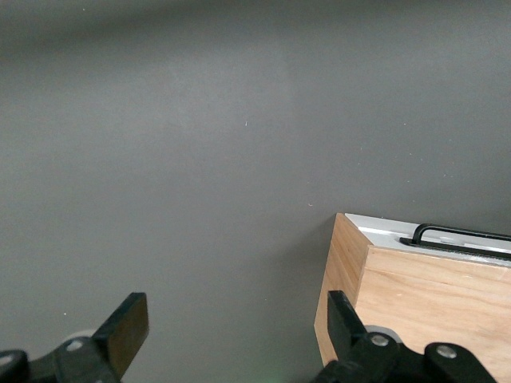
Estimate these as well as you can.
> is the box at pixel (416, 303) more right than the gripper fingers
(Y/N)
Y
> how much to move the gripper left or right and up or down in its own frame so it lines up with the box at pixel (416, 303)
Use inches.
9.1 inches right, 4.4 inches down
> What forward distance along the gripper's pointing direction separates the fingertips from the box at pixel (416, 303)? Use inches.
10.0 inches
